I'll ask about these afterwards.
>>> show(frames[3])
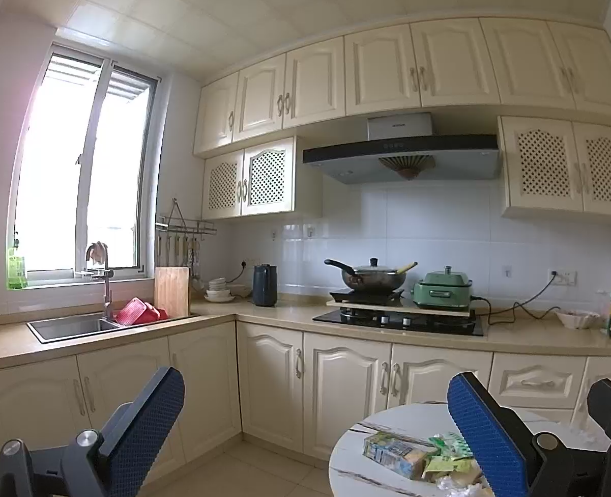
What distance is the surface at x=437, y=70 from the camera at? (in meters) 1.41 metres, roughly.
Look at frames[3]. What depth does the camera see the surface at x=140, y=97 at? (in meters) Its depth is about 1.95 metres.
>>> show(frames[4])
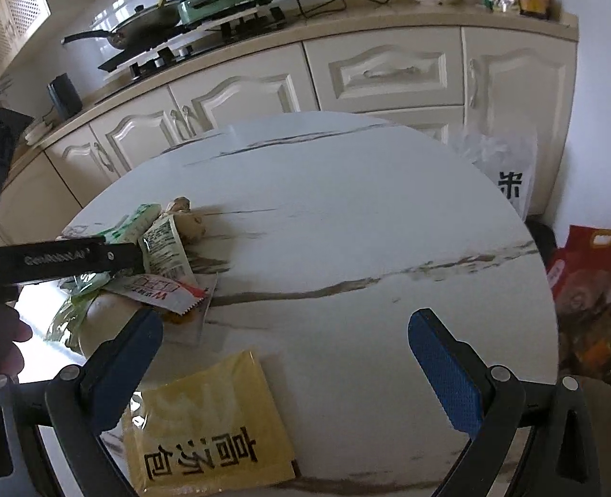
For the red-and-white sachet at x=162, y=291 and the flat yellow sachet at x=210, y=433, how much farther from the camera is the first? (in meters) The red-and-white sachet at x=162, y=291 sits 0.05 metres further back.
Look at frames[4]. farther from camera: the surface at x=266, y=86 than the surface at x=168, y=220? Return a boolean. True
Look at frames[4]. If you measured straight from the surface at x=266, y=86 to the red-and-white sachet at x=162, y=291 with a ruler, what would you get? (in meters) Close to 0.66 metres.
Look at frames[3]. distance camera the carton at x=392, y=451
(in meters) Its depth is about 0.51 metres.
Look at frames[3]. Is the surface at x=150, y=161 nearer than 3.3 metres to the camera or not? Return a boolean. True
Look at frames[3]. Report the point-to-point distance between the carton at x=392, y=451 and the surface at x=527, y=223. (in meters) Just about 1.54 metres.
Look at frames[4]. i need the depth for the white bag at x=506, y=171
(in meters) It's 0.68 metres away.
